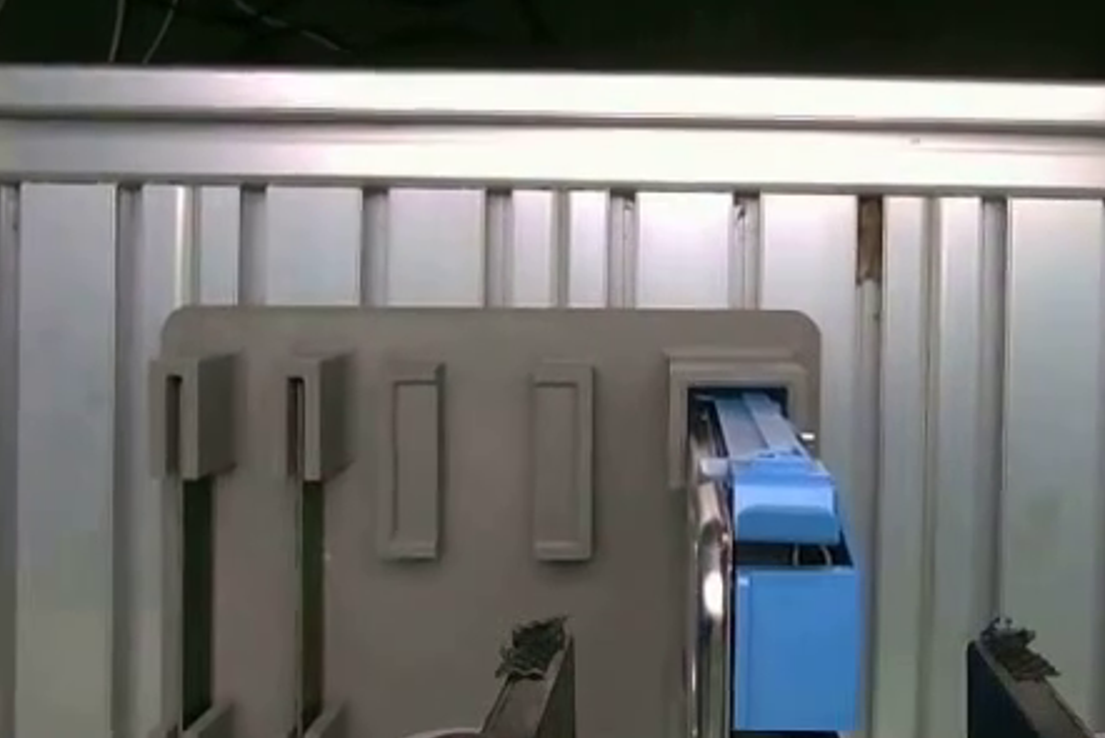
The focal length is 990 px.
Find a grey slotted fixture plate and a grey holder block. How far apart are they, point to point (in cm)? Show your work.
Grey slotted fixture plate: at (431, 476), depth: about 30.0 cm
Grey holder block: at (563, 386), depth: about 30.1 cm
Offset across the image: about 4.9 cm
Depth offset = 30.1 - 30.0 = 0.1 cm
Distance = sqrt(offset across the image^2 + depth offset^2) = sqrt(4.9^2 + 0.1^2) = 4.9 cm
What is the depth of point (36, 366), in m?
0.315
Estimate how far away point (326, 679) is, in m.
0.307
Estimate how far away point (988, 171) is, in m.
0.317
